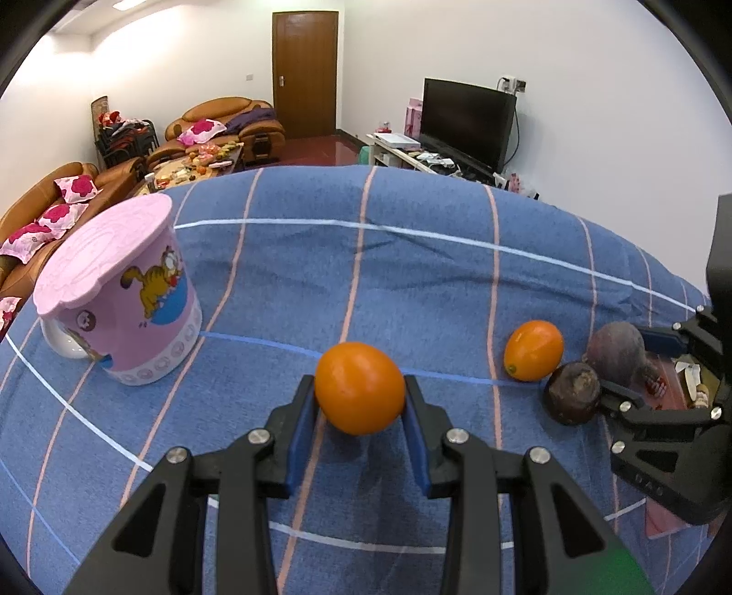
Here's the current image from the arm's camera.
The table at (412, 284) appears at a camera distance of 0.173 m.
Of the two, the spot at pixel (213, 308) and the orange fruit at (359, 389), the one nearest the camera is the orange fruit at (359, 389).
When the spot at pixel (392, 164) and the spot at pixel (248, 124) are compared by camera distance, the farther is the spot at pixel (248, 124).
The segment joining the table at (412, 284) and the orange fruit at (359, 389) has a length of 0.097 m.
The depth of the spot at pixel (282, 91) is 2.805 m.
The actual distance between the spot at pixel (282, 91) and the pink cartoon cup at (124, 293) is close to 4.121 m.
